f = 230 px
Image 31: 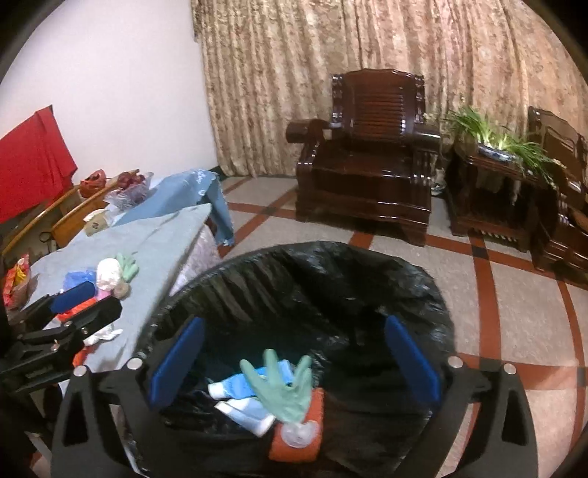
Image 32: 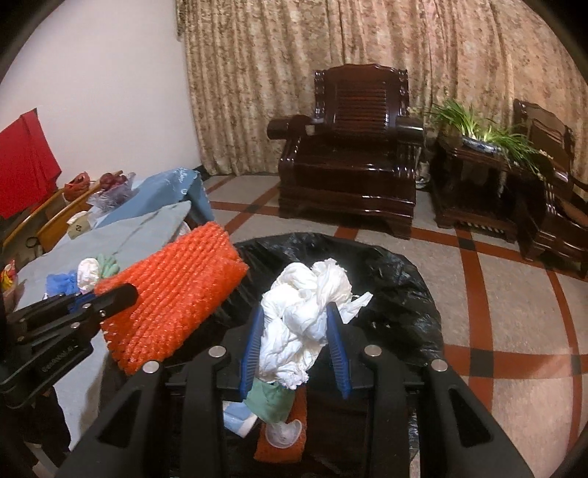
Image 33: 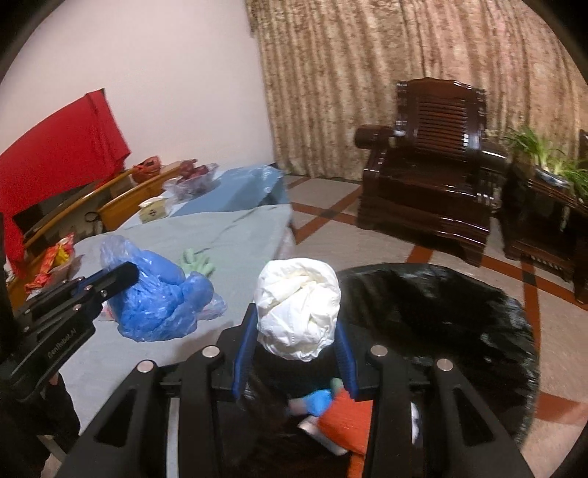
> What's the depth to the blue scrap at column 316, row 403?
246 mm
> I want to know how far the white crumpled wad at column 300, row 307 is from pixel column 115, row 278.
132 mm
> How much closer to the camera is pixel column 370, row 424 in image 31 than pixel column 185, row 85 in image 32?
1671 mm
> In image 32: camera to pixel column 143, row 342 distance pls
124 mm
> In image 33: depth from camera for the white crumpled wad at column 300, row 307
108 mm
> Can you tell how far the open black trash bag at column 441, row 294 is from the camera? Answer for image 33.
254 mm
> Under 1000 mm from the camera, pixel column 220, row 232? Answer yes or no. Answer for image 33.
Yes
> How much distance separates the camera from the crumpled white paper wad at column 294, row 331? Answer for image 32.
113 mm
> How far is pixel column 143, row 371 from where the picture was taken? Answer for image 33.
60 mm
